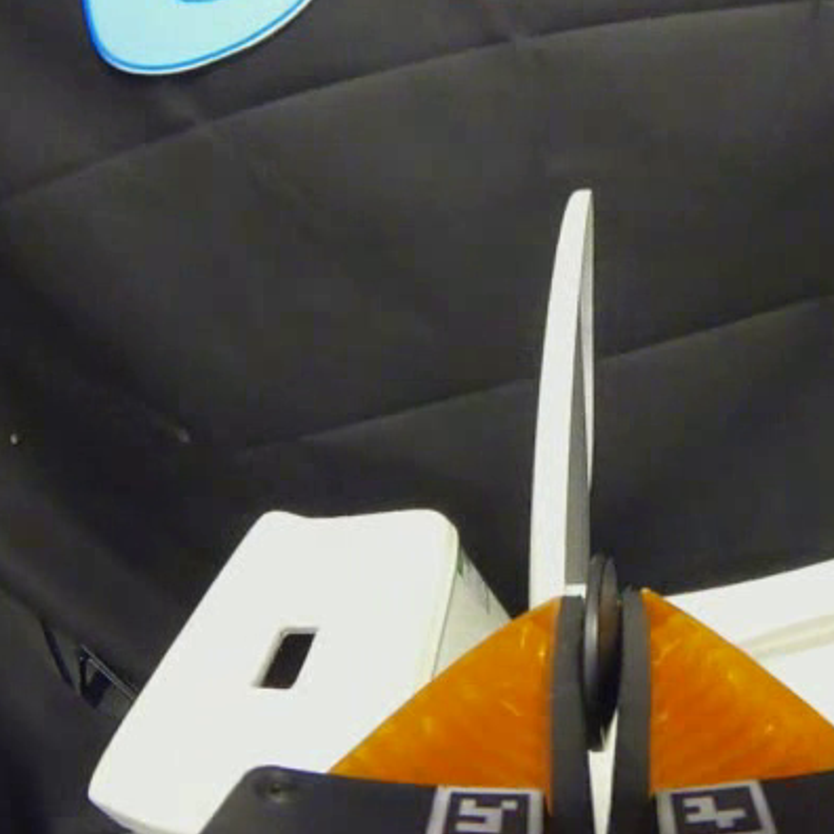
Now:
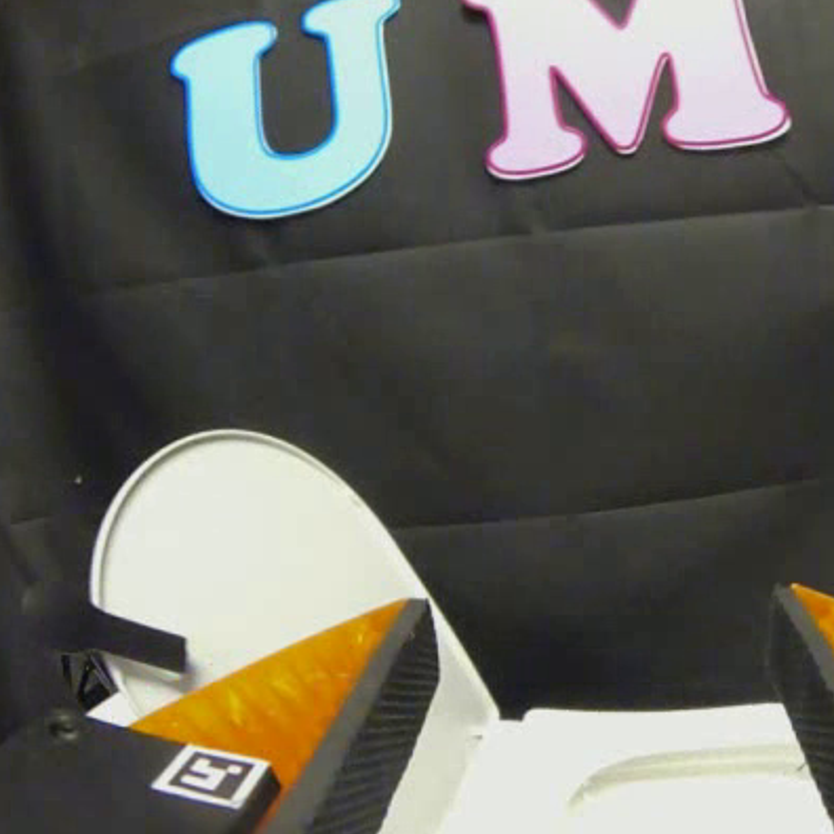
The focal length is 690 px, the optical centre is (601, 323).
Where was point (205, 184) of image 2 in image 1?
[109, 47]
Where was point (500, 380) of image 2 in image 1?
[494, 216]
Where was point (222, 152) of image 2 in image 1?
[127, 8]
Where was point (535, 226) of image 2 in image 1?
[514, 33]
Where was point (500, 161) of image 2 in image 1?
out of view
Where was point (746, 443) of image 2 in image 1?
[775, 261]
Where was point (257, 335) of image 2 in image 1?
[194, 210]
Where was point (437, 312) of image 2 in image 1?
[409, 147]
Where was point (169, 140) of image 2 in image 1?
[62, 9]
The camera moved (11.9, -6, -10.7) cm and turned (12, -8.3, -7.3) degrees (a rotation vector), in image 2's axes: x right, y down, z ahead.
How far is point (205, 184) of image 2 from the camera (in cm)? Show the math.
Same point in image 1: (109, 47)
Lens distortion: too large to triangulate
Estimated depth ≈ 77.6 cm
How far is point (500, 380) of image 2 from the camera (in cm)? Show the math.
Same point in image 1: (494, 216)
Lens distortion: too large to triangulate
Estimated depth ≈ 79.7 cm
